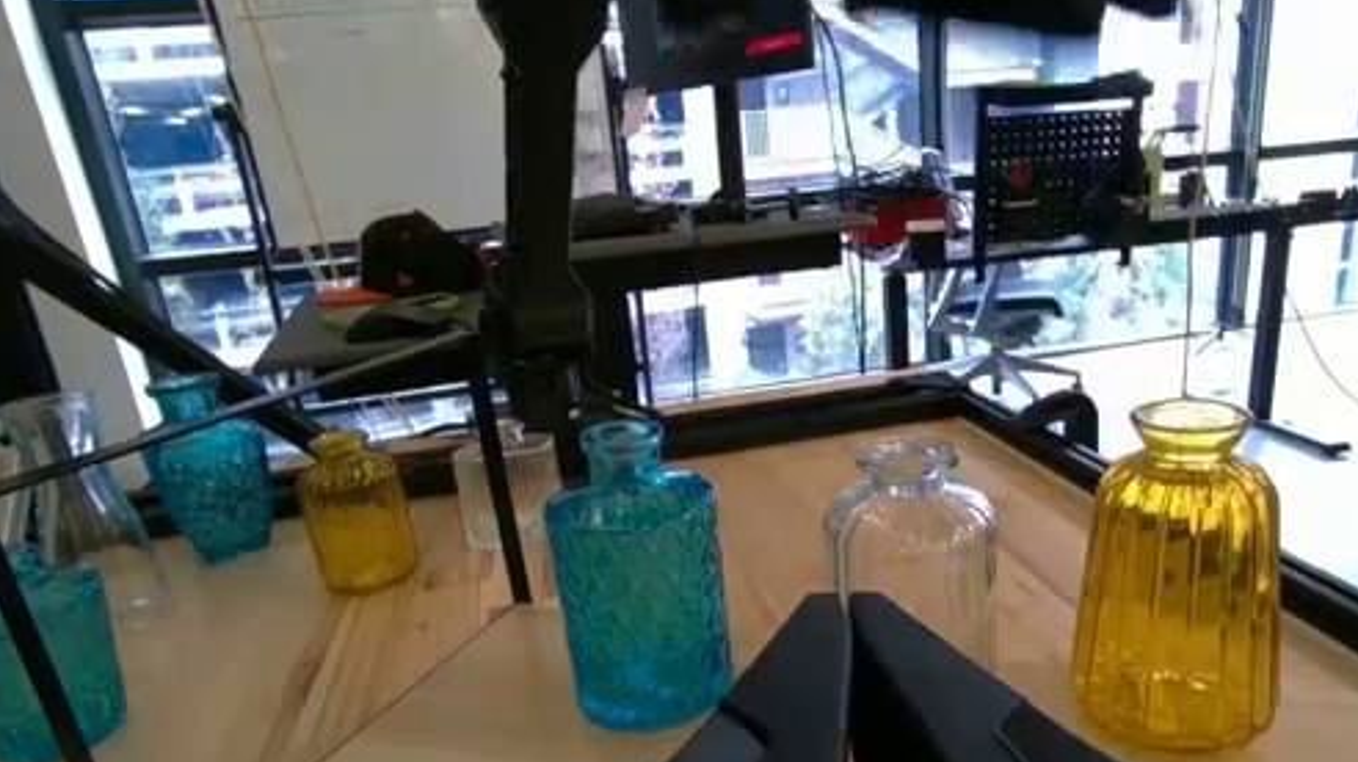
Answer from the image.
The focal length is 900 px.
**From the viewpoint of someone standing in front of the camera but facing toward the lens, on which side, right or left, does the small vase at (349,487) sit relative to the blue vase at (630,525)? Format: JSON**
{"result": "right"}

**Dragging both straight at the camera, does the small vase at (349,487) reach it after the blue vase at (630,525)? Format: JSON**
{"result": "yes"}

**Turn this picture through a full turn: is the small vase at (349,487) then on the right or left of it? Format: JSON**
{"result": "left"}

